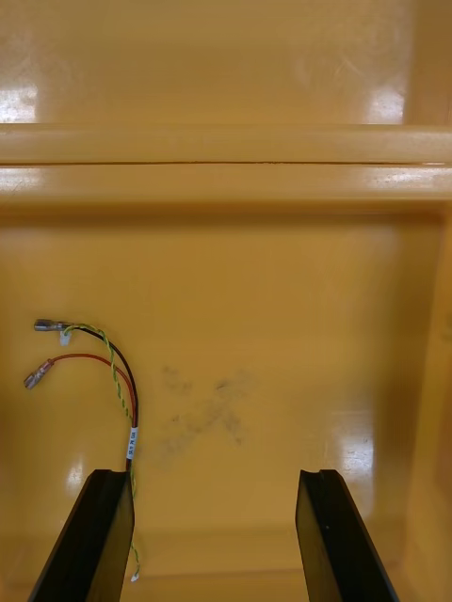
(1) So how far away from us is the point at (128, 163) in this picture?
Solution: 15.2 cm
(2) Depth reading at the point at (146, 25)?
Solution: 19.5 cm
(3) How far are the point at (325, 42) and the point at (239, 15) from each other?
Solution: 4.9 cm
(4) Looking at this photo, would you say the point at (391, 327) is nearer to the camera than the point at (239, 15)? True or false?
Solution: false
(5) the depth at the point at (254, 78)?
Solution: 20.4 cm
